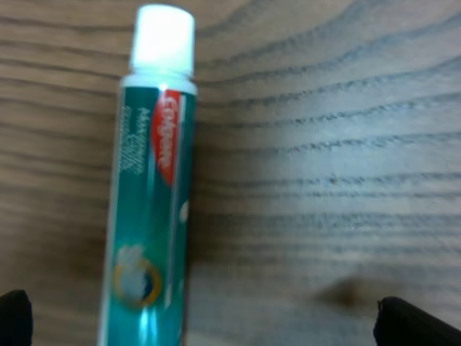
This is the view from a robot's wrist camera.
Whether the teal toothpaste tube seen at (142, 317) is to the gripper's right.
No.

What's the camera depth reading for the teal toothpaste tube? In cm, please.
10.1 centimetres.

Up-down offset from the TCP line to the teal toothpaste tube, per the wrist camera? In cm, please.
Down 0.7 centimetres.

